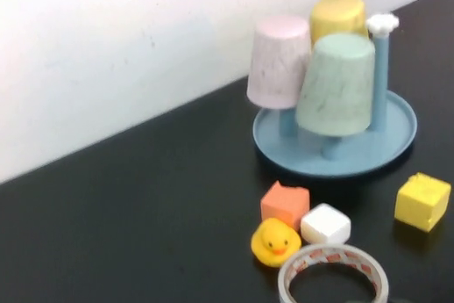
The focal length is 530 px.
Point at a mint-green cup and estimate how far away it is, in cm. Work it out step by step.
Pixel: (334, 108)
Opposite edges: (332, 136), (339, 34)
Apparent size = sqrt((339 - 332)**2 + (136 - 34)**2) = 102 px
True size ~ 10.3 cm
Distance from the camera = focal length * true size / apparent size = 530 * 10.3 / 102 = 53.5 cm
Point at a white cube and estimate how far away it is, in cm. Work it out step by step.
Pixel: (324, 225)
Opposite edges: (301, 223), (351, 223)
Apparent size = 351 - 301 = 50 px
True size ~ 4.8 cm
Distance from the camera = focal length * true size / apparent size = 530 * 4.8 / 50 = 50.9 cm
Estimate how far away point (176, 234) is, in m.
0.592
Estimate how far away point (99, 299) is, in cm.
54.0
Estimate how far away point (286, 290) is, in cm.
49.5
